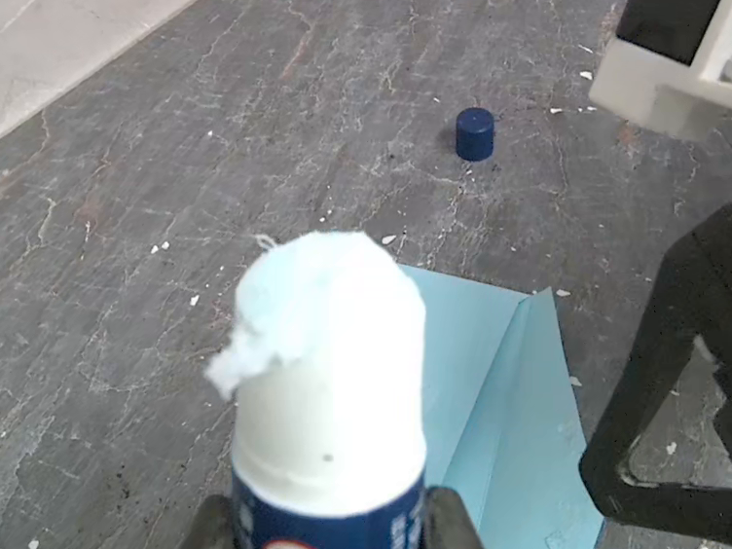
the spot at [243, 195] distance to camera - 44.5 cm.
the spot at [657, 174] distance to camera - 41.6 cm.
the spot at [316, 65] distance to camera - 53.0 cm.
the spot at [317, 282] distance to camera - 7.2 cm.
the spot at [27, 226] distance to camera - 44.8 cm.
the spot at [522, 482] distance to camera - 31.2 cm.
